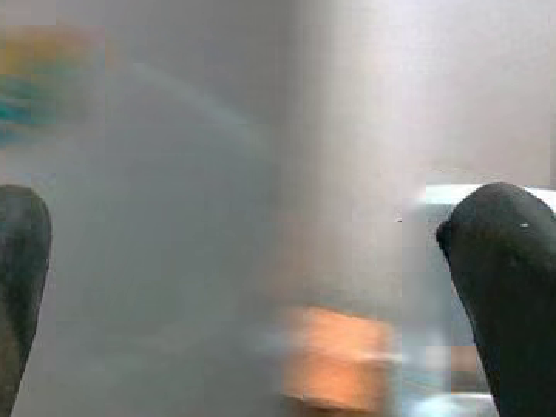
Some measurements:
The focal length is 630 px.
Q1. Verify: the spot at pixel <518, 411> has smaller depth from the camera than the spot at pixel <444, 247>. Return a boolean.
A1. true

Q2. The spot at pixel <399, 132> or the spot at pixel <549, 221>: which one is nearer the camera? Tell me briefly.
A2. The spot at pixel <549, 221>.

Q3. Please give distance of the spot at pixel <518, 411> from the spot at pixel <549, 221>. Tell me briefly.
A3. Approximately 26 millimeters.

